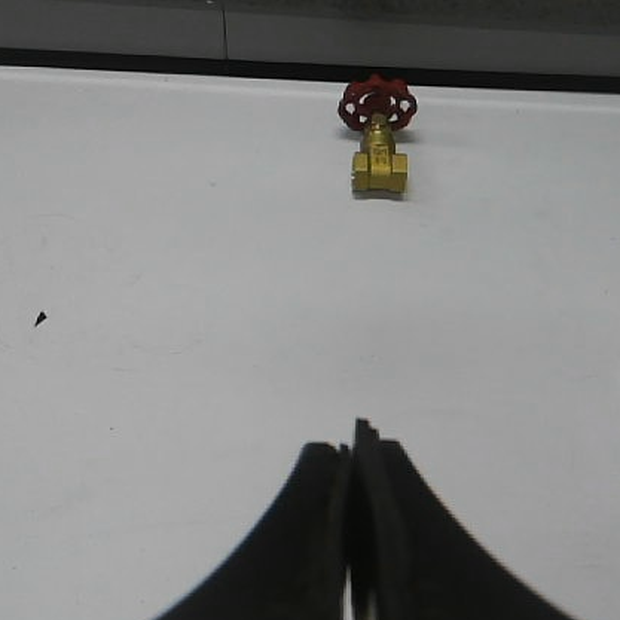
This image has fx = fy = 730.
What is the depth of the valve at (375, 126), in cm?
46.5
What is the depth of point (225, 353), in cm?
39.2
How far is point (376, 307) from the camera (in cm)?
42.0
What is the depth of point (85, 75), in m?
0.531
